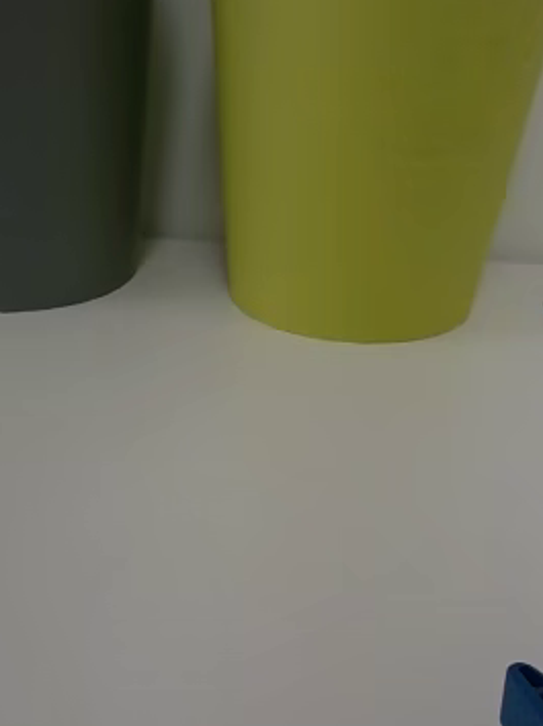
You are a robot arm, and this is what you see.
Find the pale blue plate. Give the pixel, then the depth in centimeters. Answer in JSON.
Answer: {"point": null, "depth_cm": null}
